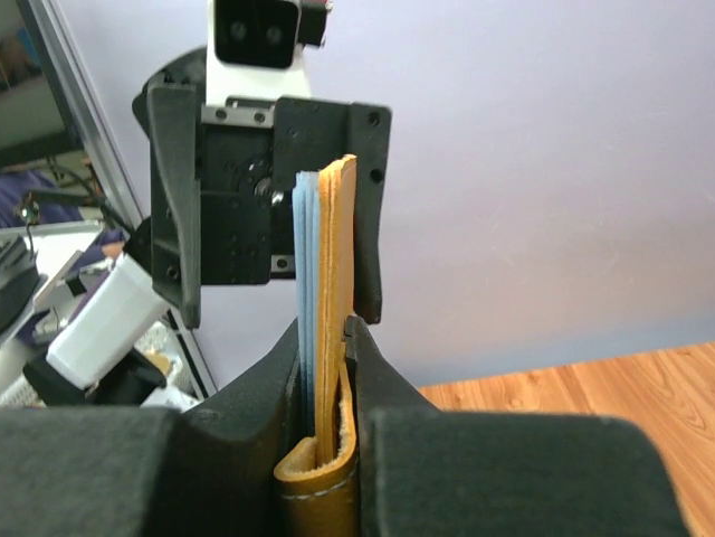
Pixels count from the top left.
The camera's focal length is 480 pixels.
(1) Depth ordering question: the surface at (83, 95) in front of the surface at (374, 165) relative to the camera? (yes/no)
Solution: No.
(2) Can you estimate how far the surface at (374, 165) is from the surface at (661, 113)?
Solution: The distance from the surface at (661, 113) to the surface at (374, 165) is 56.1 cm.
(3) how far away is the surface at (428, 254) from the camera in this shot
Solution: The surface at (428, 254) is at a depth of 71.7 cm.
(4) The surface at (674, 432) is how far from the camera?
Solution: Seen from the camera, the surface at (674, 432) lies at a depth of 59.7 cm.
